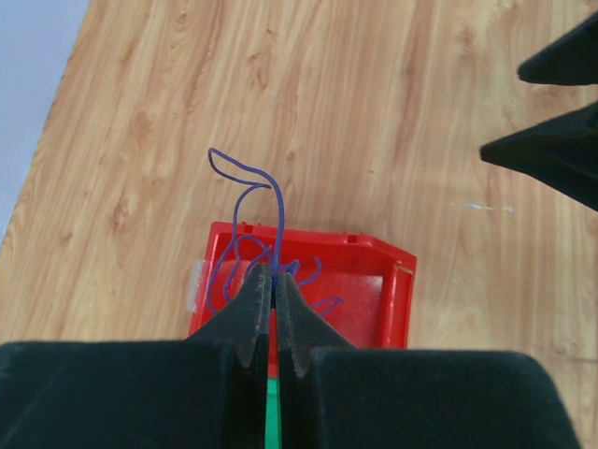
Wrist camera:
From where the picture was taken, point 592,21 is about 213mm away.
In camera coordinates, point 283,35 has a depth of 487mm.
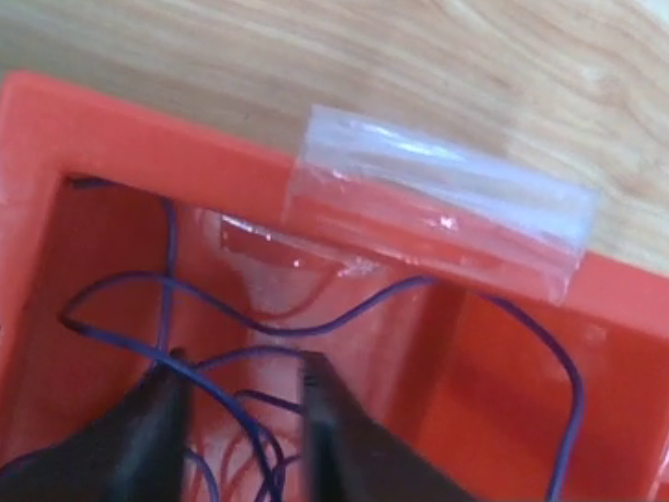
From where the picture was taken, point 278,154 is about 107mm away.
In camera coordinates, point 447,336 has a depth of 200mm.
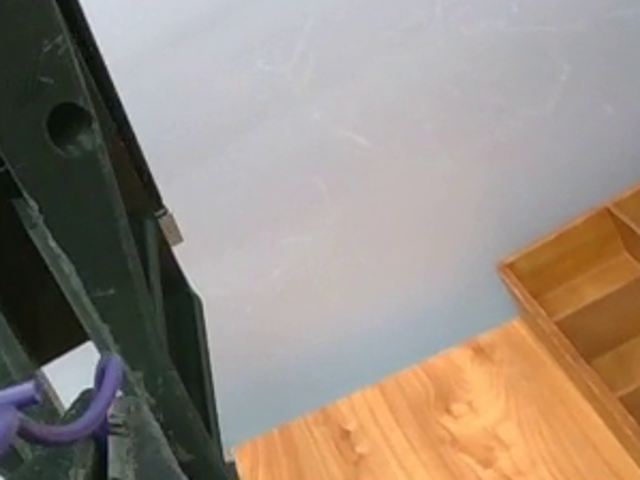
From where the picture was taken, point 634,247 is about 697mm away.
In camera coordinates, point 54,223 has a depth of 149mm.
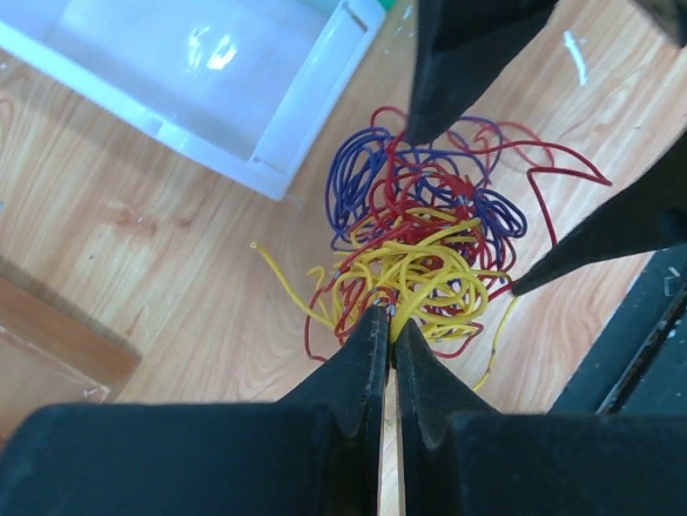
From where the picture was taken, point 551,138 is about 302mm away.
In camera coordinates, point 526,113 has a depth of 302mm.
